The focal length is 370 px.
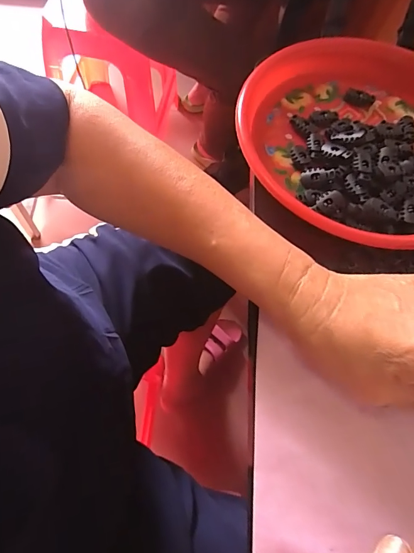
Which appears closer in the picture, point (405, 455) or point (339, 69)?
point (405, 455)

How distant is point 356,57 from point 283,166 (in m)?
0.17

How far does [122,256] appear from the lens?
497mm

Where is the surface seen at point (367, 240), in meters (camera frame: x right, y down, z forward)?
(0.123, -0.031, 0.306)

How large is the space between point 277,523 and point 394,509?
2.91 inches

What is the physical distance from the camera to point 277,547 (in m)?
0.24

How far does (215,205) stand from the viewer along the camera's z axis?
0.26 m

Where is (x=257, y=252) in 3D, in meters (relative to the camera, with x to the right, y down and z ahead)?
(0.031, -0.018, 0.247)

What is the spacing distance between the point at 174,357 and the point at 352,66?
680mm

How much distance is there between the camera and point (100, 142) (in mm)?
251

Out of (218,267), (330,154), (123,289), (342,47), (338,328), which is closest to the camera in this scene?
(338,328)

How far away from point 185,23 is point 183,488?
0.88m

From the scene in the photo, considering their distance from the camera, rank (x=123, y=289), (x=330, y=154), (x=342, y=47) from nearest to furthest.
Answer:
1. (x=330, y=154)
2. (x=342, y=47)
3. (x=123, y=289)

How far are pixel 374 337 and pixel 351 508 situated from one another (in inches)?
4.50

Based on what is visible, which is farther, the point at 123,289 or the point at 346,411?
the point at 123,289

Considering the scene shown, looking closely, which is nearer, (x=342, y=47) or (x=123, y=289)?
(x=342, y=47)

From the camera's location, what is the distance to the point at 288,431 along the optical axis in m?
0.27

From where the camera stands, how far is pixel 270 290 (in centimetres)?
24.6

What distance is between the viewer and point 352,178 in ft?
1.08

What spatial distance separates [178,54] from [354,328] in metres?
0.83

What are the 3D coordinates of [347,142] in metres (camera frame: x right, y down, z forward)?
(0.126, -0.125, 0.345)

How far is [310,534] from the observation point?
0.25 m

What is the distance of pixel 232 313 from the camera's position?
104.2 cm
